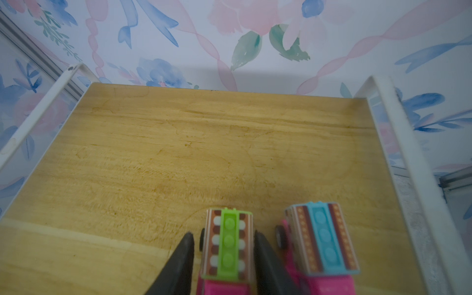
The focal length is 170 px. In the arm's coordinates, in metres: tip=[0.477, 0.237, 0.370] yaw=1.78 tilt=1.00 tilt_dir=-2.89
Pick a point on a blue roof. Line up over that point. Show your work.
Blue roof: pixel (322, 237)
Going straight down, the gripper lands at: (221, 241)
Gap right in the picture ≈ 0.049 m
Gap up in the picture ≈ 0.000 m
Picture right, in the arm's axes = (cos(yaw), sin(yaw)) = (cos(1.78), sin(1.78)) = (-0.208, 0.978)
Picture up, in the arm's axes = (-sin(yaw), cos(yaw)) = (-0.978, -0.208)
Move = gap right × picture right + gap up × picture up = 0.049 × (-0.208, 0.978) + 0.000 × (-0.978, -0.208) = (-0.010, 0.048) m
New position = tip + move = (0.477, 0.237) + (-0.010, 0.048) = (0.467, 0.285) m
Length of the move = √((-0.010)² + 0.048²) = 0.049 m
Lined up before the move (within 0.02 m)? 0.049 ≥ 0.02, so no
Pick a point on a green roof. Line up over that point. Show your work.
Green roof: pixel (228, 245)
Going straight down, the gripper lands at: (221, 241)
Gap right in the picture ≈ 0.005 m
Gap up in the picture ≈ -0.002 m
Picture right, in the arm's axes = (cos(yaw), sin(yaw)) = (cos(1.78), sin(1.78)) = (-0.208, 0.978)
Picture up, in the arm's axes = (-sin(yaw), cos(yaw)) = (-0.978, -0.208)
Move = gap right × picture right + gap up × picture up = 0.005 × (-0.208, 0.978) + (-0.002) × (-0.978, -0.208) = (0.001, 0.005) m
New position = tip + move = (0.477, 0.237) + (0.001, 0.005) = (0.478, 0.242) m
Length of the move = √(0.001² + 0.005²) = 0.005 m
Lined up before the move (within 0.02 m)? 0.005 < 0.02, so yes
